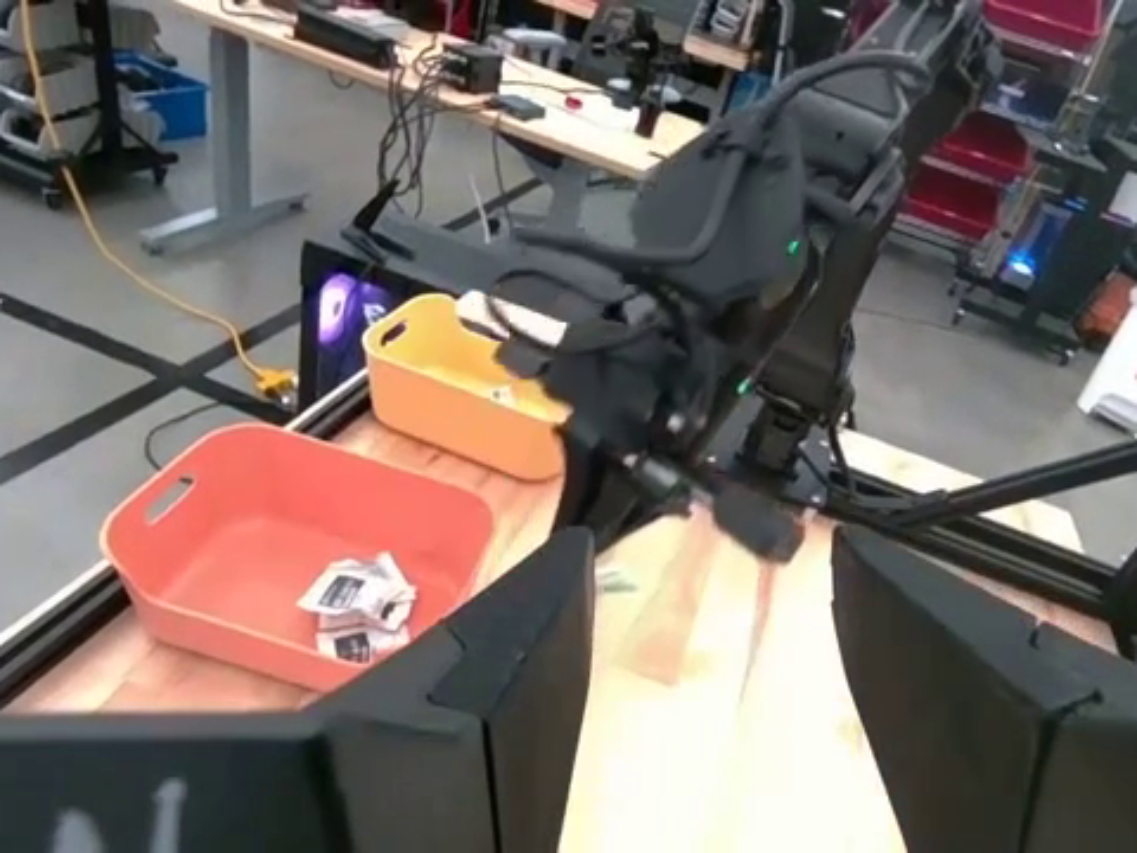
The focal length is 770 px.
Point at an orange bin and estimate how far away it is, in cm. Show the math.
Location: (271, 505)
Edges: (251, 670), (326, 443)
Apparent size = √((326 - 251)² + (670 - 443)²) = 239 px
Actual size ≈ 15.4 cm
Depth = focal length × actual size / apparent size = 770 × 15.4 / 239 = 49.6 cm
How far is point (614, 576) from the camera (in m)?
0.605
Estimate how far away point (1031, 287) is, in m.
3.684
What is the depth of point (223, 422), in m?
1.860
